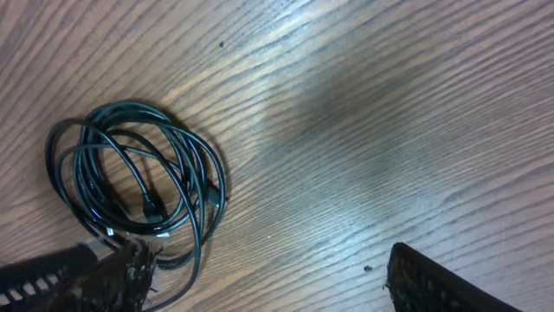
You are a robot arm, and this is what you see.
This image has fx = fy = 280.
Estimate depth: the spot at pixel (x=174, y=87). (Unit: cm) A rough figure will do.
21 cm
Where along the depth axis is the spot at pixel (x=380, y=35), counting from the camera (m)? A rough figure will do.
0.17 m
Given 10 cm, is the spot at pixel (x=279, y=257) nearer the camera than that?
No
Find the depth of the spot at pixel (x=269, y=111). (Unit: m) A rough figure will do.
0.20 m
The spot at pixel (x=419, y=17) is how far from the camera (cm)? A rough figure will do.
17 cm
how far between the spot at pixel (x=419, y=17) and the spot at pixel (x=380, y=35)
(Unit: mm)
23 mm
